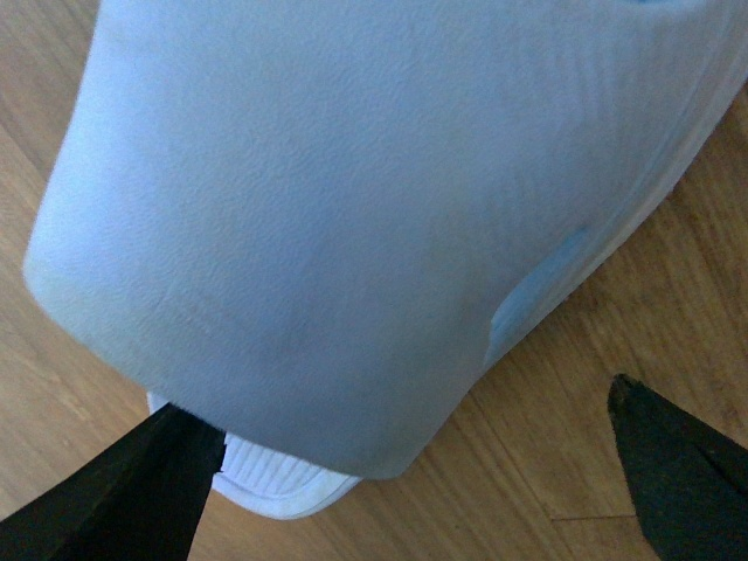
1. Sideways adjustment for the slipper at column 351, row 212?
1.2 cm left
